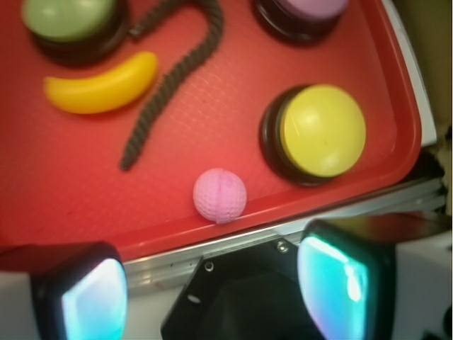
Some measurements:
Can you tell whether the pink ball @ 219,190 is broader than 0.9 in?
Yes
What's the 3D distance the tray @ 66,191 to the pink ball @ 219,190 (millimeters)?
125 mm
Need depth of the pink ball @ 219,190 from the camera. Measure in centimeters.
16.7 cm
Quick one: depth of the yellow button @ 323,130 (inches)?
6.7 in
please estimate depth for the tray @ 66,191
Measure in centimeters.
18.4 cm
